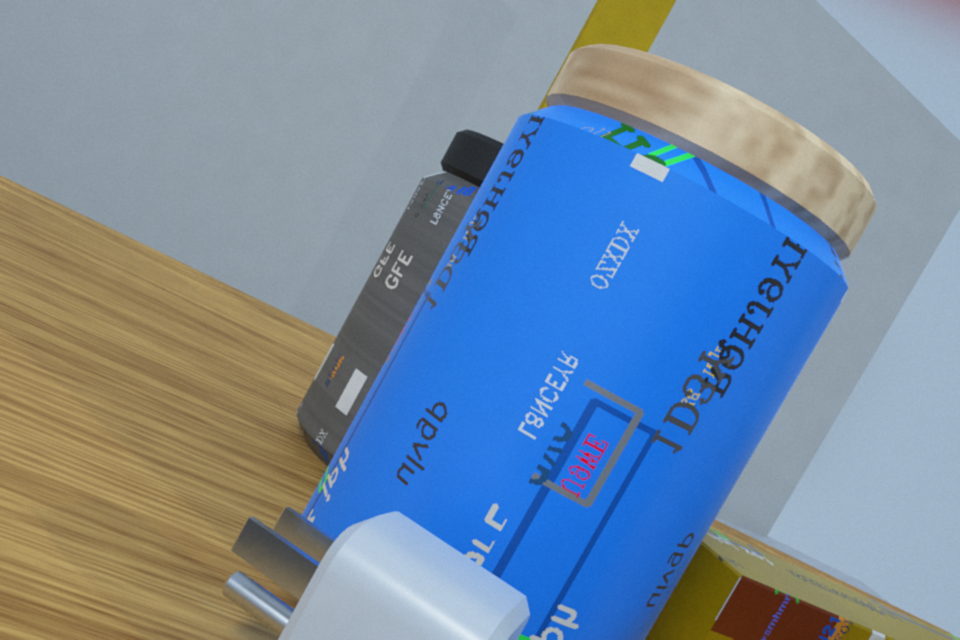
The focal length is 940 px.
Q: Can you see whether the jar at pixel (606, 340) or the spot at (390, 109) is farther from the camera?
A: That's the spot at (390, 109).
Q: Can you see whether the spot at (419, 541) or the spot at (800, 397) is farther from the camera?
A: That's the spot at (800, 397).
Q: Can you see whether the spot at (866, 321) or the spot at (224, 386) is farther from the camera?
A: That's the spot at (866, 321).
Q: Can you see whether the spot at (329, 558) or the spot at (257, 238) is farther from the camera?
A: That's the spot at (257, 238).
